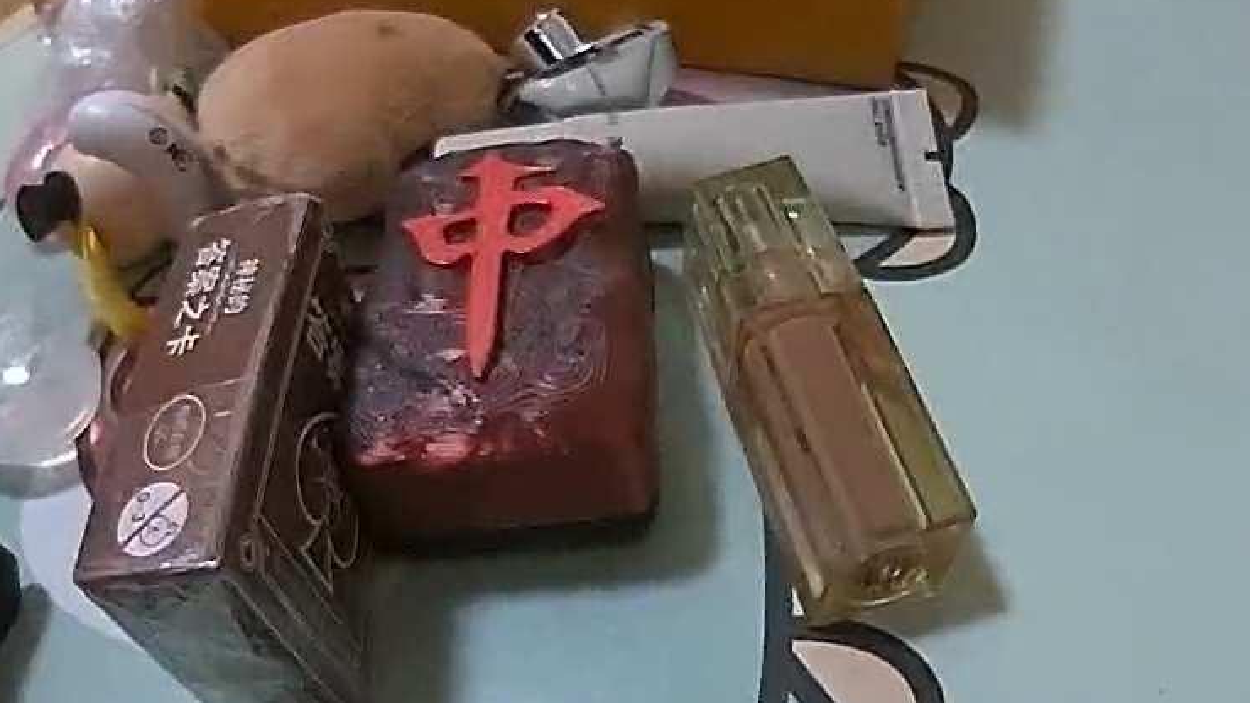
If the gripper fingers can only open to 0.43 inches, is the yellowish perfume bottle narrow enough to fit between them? No
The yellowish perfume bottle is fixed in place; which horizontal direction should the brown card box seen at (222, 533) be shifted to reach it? right
